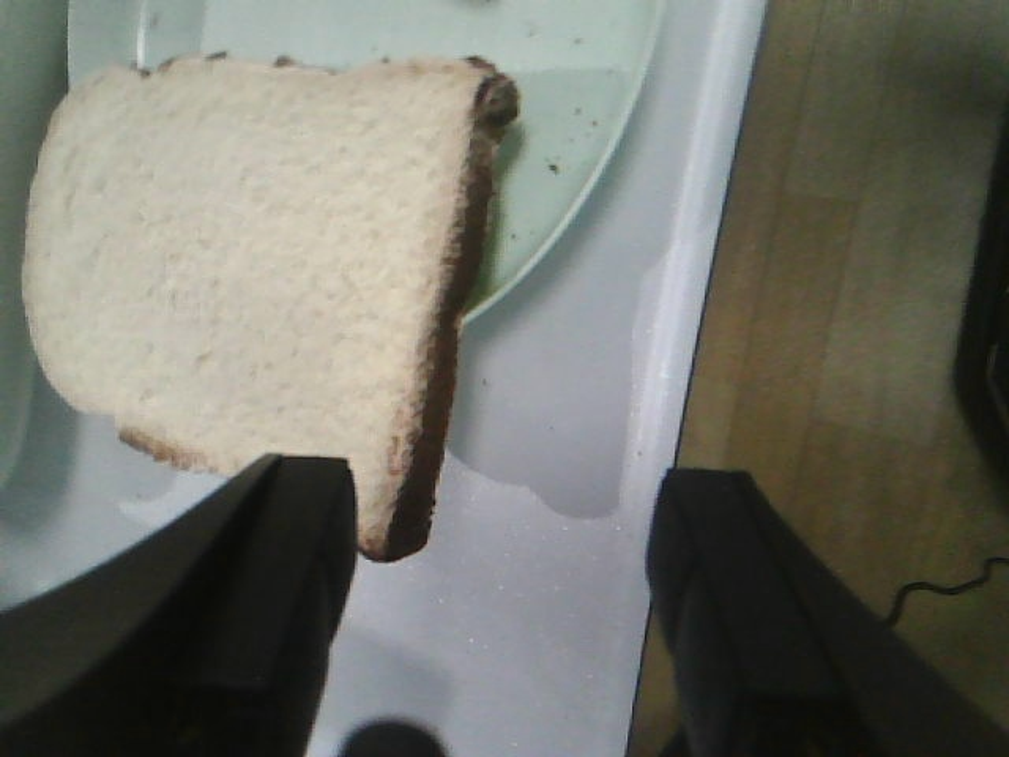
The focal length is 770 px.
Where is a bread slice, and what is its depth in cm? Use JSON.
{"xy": [254, 243], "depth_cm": 18.9}
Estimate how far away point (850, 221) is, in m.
0.891
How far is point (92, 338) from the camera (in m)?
0.213
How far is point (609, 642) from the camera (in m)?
0.196
